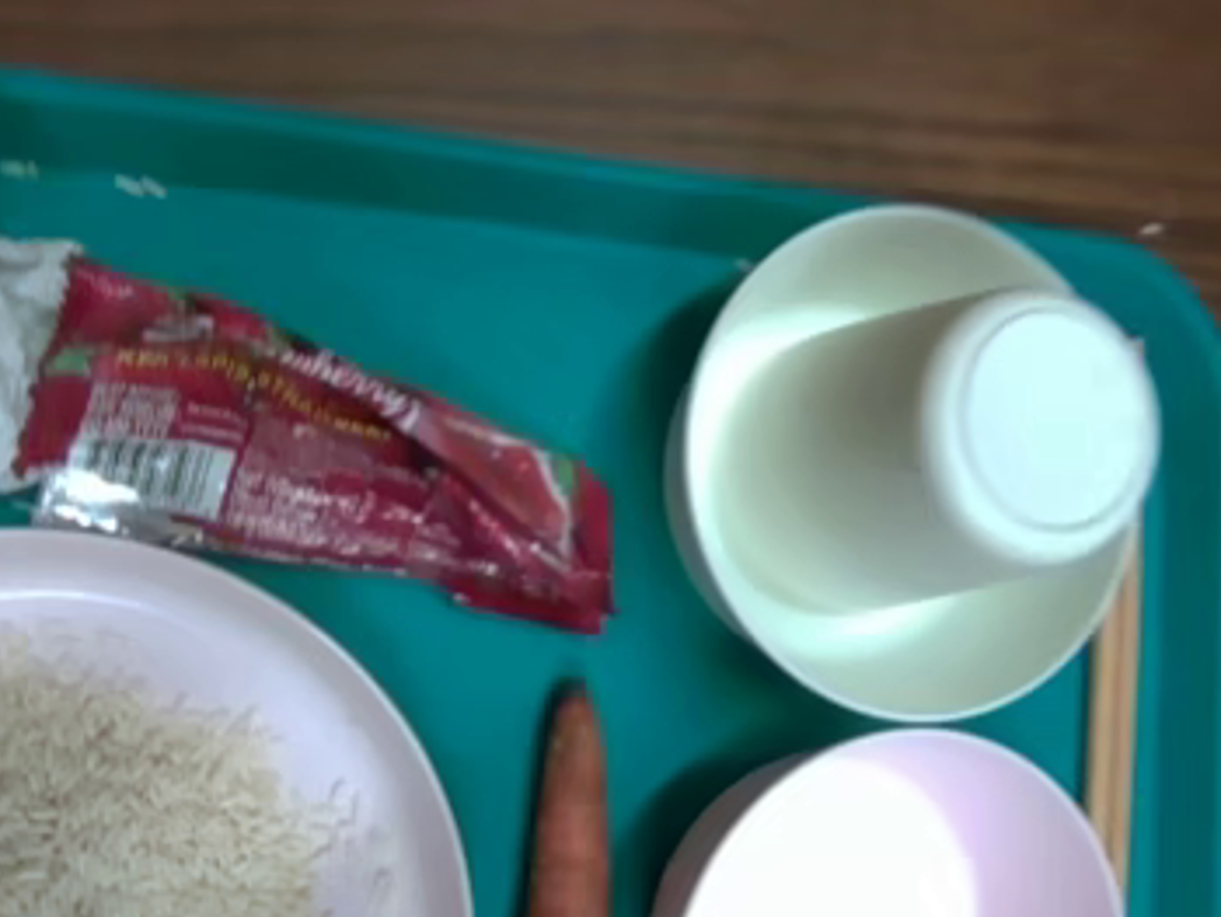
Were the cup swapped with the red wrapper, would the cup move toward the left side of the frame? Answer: yes
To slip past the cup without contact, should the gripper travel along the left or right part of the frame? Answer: left
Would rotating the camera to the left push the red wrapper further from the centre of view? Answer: no
